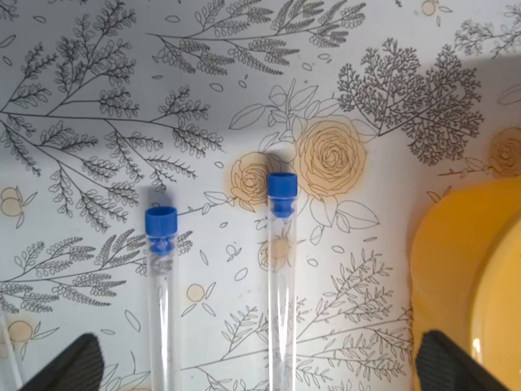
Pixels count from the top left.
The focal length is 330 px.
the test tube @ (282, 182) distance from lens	161 mm
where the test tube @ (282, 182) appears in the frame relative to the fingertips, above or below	above
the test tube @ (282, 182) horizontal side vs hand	right
